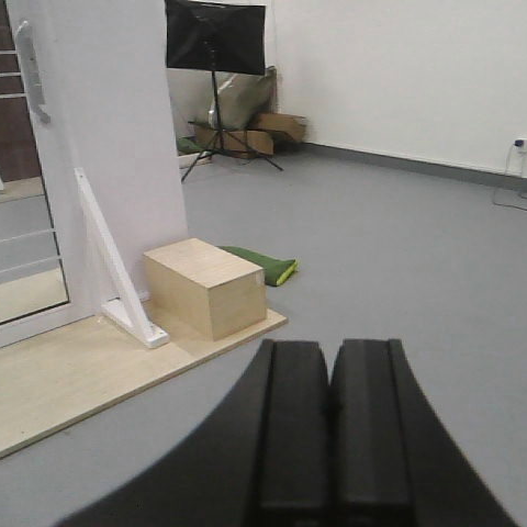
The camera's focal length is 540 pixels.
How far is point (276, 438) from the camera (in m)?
0.10
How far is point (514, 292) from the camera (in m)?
2.19
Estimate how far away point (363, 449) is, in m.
0.10
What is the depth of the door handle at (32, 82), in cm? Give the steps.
Real size ≈ 29.3 cm
Opposite edges: (20, 23), (40, 119)
Apparent size = √((40 − 20)² + (119 − 23)²) = 98 px
Depth = focal length × real size / apparent size = 540 × 29.3 / 98 = 161.4 cm
